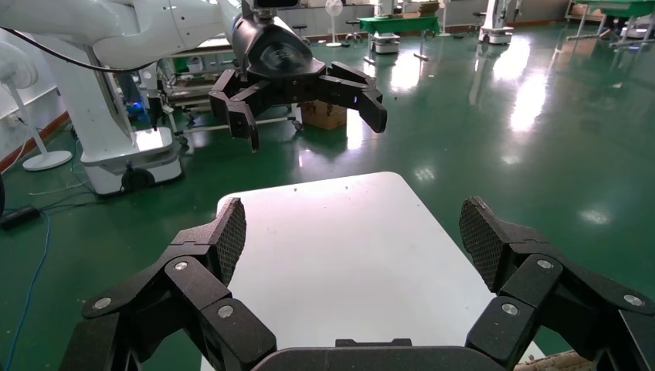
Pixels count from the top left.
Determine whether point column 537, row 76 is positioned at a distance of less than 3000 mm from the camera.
no
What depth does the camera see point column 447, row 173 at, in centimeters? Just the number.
239.6
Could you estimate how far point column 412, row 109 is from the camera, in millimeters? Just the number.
3451
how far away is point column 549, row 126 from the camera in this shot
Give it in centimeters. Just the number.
304.8
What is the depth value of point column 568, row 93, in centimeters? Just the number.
379.5
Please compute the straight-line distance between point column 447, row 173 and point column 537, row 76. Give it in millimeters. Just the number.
3073
